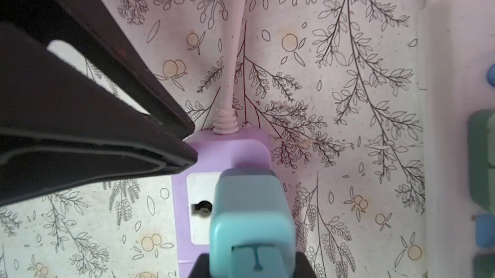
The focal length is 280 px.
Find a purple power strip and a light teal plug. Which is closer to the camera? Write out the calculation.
Purple power strip: at (237, 150), depth ≈ 12.9 cm
Light teal plug: at (250, 215), depth ≈ 7.9 cm
Compare the depths: 7.9 < 12.9
Answer: light teal plug
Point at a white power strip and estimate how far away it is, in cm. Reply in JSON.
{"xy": [485, 27], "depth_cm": 12.0}
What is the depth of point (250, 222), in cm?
7.8
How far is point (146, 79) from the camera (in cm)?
9.5
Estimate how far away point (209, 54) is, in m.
0.157
